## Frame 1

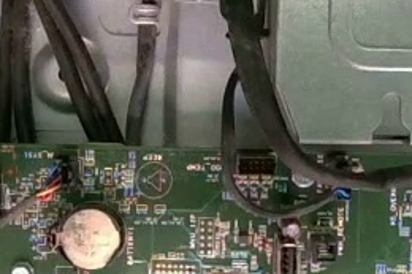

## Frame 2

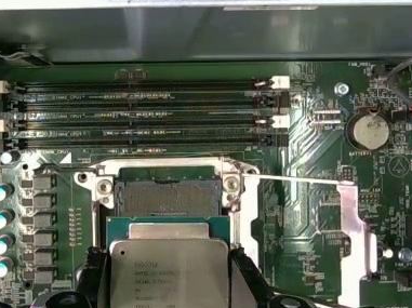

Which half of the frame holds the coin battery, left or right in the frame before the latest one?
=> Left.
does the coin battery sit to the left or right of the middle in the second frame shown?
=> Right.
